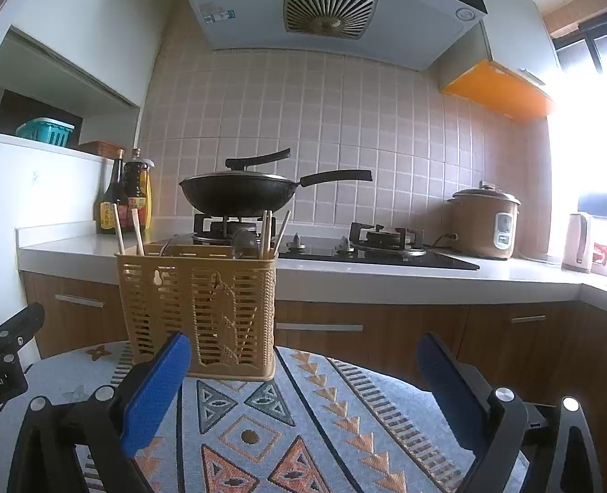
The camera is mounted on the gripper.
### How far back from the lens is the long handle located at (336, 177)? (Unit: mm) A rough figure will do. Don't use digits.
six hundred twenty-eight millimetres

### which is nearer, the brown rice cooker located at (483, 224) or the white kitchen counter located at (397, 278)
the white kitchen counter

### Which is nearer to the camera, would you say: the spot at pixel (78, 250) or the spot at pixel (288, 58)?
the spot at pixel (78, 250)

